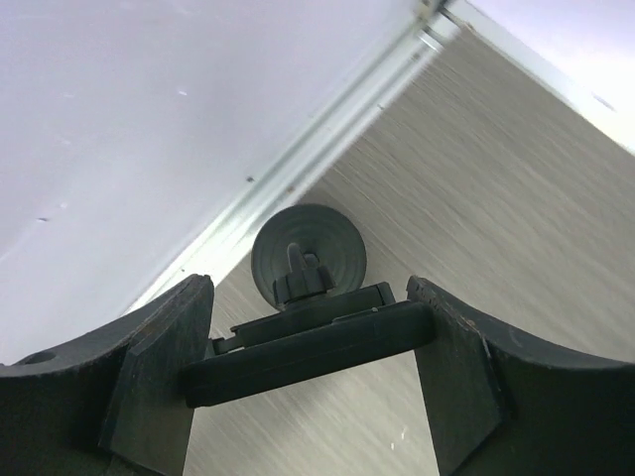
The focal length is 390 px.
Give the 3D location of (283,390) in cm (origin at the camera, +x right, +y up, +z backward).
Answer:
(-3.7, -15.7, -40.5)

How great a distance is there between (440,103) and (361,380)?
1.026 feet

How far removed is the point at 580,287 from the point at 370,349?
1.238 feet

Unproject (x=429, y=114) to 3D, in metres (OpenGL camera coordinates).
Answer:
(0.124, 0.140, -0.433)

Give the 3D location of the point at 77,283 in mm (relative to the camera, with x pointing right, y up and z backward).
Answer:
(-223, -40, -358)

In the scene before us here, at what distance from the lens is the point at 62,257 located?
0.315m

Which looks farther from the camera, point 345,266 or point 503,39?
point 503,39

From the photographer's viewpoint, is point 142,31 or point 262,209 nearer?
point 142,31

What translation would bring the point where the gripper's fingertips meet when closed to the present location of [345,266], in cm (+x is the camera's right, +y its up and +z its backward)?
(3.0, -0.7, -22.4)

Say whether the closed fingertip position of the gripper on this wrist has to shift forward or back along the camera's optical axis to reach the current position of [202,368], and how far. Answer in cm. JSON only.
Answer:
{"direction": "back", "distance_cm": 3.9}

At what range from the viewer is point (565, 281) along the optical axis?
393mm

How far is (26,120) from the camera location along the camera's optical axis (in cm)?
20.8

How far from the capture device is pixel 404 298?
1.329 ft

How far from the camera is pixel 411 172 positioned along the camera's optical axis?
42.6 centimetres

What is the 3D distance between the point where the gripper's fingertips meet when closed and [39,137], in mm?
190

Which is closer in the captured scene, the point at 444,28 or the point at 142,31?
the point at 142,31

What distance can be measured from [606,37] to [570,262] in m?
0.223

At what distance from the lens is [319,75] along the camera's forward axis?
0.424 metres

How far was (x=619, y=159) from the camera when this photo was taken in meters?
0.406

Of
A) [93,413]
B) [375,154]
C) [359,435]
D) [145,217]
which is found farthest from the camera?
[375,154]

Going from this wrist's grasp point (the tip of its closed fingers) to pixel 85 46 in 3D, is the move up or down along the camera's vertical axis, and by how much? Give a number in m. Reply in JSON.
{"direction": "up", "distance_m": 0.121}

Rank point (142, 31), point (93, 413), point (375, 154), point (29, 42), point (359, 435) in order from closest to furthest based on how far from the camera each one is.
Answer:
point (93, 413) → point (29, 42) → point (142, 31) → point (359, 435) → point (375, 154)

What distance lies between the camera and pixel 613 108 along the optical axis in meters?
0.424

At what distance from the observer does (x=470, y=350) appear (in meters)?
0.090

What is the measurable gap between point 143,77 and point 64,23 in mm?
60

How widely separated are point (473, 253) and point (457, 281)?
0.034m

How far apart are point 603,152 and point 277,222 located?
1.157 ft
